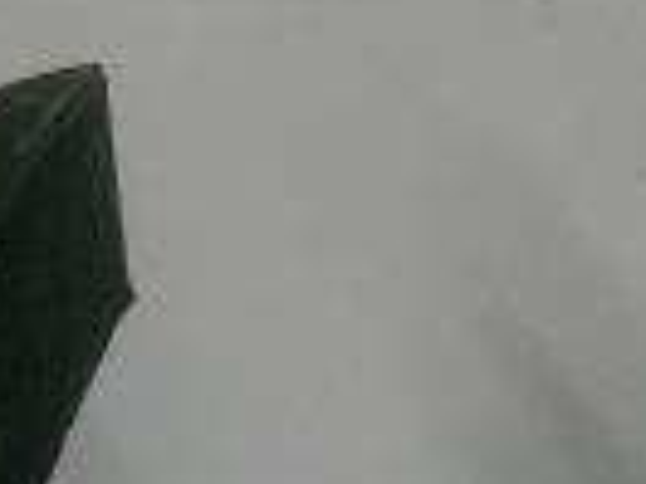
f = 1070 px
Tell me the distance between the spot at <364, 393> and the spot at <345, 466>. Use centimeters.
around 1.2 centimeters

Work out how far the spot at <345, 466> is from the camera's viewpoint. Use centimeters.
around 16.9 centimeters

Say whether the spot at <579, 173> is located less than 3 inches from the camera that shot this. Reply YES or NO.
NO

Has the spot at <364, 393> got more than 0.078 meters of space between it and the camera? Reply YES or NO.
YES

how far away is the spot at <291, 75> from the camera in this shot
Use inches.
around 8.4 inches

